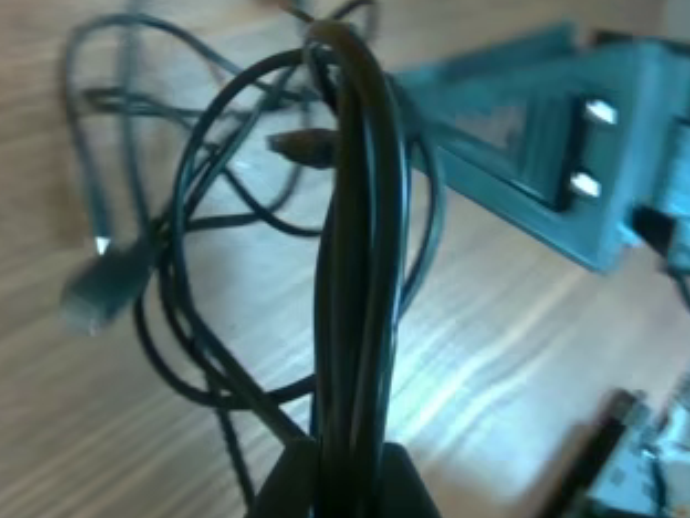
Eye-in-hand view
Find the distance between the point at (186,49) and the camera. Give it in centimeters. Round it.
31
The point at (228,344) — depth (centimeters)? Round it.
32
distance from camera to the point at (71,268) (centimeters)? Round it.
27
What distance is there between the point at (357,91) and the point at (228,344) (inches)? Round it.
10
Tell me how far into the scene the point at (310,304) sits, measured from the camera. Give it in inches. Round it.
14
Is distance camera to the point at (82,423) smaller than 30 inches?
Yes
